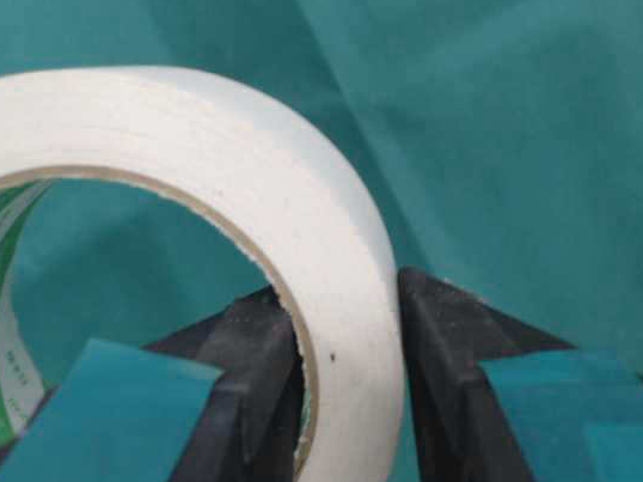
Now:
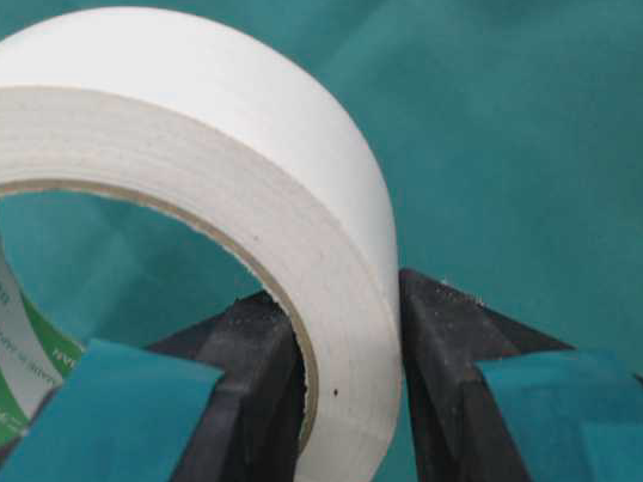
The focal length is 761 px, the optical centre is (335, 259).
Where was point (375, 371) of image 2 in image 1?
moved
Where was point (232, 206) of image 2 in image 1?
moved
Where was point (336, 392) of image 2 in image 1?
moved
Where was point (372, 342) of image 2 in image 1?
moved
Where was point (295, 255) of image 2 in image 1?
moved
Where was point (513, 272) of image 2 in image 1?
[618, 306]
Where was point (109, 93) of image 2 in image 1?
moved
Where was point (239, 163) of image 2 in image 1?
moved
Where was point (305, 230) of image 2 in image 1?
moved
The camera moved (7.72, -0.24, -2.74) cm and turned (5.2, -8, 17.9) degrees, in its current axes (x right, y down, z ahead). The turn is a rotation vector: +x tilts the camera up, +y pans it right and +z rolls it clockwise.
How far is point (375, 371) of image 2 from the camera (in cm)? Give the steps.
Match in image 1: it moved, so can't triangulate
Estimated depth ≈ 12.4 cm
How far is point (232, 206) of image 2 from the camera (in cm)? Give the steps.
Match in image 1: it moved, so can't triangulate
Estimated depth ≈ 10.8 cm
